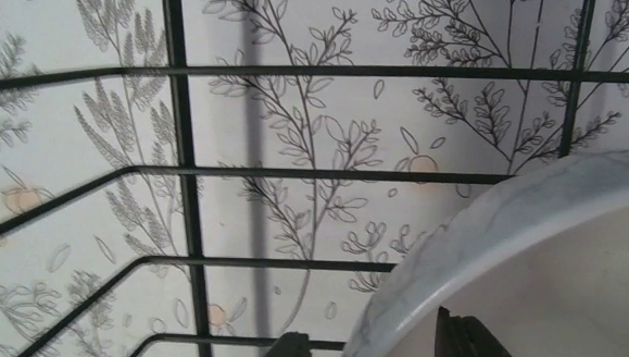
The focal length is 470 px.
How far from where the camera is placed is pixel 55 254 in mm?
173

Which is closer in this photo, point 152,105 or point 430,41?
point 430,41

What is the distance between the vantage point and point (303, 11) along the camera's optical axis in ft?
0.442

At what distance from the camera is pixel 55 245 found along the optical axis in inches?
6.79

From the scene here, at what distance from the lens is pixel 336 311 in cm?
16.0

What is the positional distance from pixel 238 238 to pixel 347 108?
0.057m

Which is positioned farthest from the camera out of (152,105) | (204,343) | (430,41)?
(204,343)

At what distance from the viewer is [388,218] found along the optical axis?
0.147 metres

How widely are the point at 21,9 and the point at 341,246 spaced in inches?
4.77

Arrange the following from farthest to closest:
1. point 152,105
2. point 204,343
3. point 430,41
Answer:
point 204,343
point 152,105
point 430,41

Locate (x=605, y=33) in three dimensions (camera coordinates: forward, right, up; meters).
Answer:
(0.121, 0.080, 0.040)

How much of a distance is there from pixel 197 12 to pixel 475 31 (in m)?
0.080

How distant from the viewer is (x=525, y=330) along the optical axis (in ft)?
0.423

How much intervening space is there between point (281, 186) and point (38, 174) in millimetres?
83

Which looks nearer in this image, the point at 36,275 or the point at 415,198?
the point at 415,198

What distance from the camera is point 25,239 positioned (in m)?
0.174

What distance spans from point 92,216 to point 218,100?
0.062 meters

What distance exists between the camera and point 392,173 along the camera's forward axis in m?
0.143

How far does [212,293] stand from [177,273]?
0.014 metres

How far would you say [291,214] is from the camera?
0.153 m

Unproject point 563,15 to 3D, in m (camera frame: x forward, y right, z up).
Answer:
(0.122, 0.068, 0.045)

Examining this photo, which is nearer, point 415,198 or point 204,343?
point 415,198

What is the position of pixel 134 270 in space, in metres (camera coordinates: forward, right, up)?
(0.170, -0.063, -0.032)
